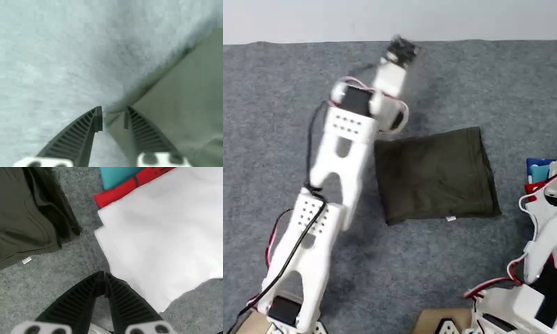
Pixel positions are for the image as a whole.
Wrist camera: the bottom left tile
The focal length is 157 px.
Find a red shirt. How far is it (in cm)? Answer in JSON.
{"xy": [122, 191], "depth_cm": 16.3}
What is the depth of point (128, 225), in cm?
15.9
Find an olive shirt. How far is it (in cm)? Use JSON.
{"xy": [28, 212], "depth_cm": 20.9}
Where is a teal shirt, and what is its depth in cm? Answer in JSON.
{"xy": [118, 174], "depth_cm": 17.0}
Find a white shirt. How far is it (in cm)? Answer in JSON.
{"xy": [163, 236], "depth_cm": 16.1}
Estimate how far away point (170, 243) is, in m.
0.162
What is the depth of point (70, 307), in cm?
9.0
